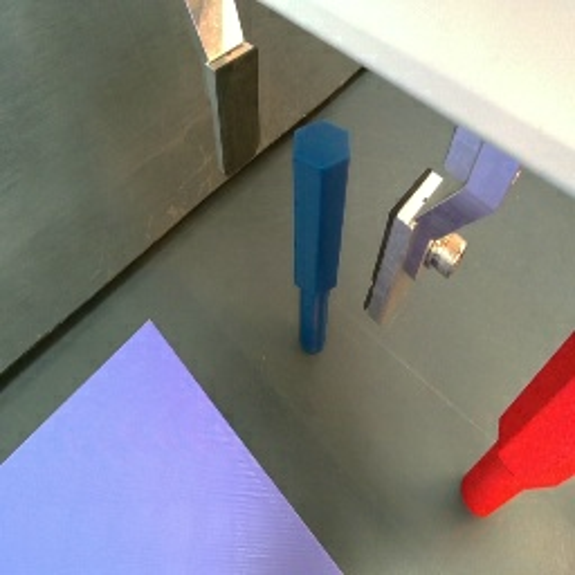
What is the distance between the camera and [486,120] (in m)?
0.064

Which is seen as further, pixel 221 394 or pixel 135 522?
pixel 221 394

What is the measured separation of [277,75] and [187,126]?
0.284 feet

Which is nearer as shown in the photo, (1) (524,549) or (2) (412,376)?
(1) (524,549)

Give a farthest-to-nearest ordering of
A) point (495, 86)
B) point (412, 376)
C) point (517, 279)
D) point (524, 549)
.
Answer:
point (517, 279) > point (412, 376) > point (524, 549) > point (495, 86)

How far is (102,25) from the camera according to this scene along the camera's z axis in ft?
0.716

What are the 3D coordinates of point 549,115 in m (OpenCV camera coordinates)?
(0.044, -0.022, 0.058)

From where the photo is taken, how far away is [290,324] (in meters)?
0.211

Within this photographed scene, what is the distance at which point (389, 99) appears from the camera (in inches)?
12.70

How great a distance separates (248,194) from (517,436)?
8.09 inches

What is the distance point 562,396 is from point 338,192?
8.2 centimetres

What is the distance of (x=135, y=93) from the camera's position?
229 mm

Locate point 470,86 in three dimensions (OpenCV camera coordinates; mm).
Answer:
(34, -28, 63)

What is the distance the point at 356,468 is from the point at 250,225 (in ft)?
0.463

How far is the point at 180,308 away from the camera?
219 mm

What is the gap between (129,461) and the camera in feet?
0.399

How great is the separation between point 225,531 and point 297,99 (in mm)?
260

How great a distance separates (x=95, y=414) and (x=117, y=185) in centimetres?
13.1

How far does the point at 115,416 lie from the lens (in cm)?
12.9

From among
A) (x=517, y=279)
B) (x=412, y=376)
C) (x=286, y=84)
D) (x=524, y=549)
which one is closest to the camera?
(x=524, y=549)

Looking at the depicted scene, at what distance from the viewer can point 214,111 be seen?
0.511 ft

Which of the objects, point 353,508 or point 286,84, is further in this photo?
point 286,84

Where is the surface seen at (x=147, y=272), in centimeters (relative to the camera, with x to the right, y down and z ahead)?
(-8.9, -0.9, 23.5)
